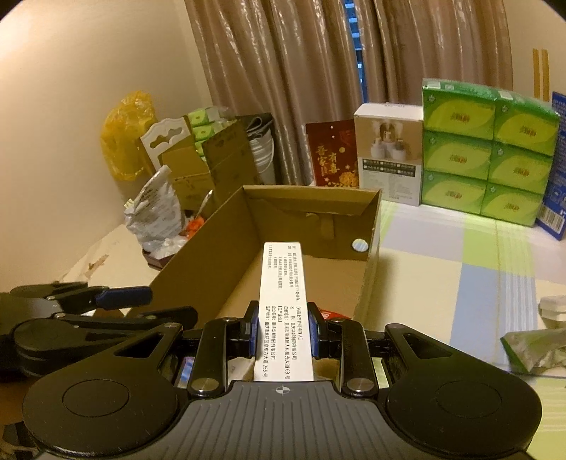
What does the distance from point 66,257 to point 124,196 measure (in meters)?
0.51

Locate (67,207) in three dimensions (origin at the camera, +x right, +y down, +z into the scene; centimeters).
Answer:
(-115.4, -20.7, 107.7)

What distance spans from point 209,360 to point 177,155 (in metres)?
1.11

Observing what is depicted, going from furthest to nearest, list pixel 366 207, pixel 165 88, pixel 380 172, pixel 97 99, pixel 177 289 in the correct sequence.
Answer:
pixel 165 88
pixel 97 99
pixel 380 172
pixel 366 207
pixel 177 289

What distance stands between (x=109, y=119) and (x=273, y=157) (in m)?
1.03

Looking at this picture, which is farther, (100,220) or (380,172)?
(100,220)

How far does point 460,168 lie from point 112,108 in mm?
1638

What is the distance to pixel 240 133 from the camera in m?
1.22

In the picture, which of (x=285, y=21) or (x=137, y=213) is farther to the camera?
(x=285, y=21)

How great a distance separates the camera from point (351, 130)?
46.6cm

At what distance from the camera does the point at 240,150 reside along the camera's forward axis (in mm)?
1234

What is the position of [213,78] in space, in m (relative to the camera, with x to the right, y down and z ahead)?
(-0.459, -1.146, 1.506)

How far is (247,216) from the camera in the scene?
1.393 ft

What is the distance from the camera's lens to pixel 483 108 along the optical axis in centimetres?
28.9

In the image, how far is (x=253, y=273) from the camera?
0.43 m

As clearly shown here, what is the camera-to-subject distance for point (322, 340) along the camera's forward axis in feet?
0.31

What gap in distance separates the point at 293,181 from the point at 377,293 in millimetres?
1415

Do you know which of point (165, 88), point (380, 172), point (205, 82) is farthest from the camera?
point (205, 82)

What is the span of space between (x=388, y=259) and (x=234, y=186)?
0.95m

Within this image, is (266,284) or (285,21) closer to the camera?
(266,284)

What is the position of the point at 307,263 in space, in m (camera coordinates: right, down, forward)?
(0.042, 0.029, 0.425)

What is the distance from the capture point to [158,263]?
934 mm

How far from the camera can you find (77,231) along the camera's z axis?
1.16 metres
